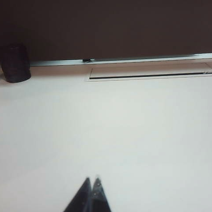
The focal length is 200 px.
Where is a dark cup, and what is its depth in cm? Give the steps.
Pixel: (14, 62)
Edge pixels: (9, 45), (21, 81)
Size in pixels = √((21 − 9)² + (81 − 45)²) = 38 px
True size ≈ 11.0 cm
Distance from the camera = focal length × true size ÷ size in pixels = 200 × 11.0 ÷ 38 = 57.9 cm
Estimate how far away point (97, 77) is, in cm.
61.0
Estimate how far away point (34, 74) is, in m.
0.666
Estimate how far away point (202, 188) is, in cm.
26.3
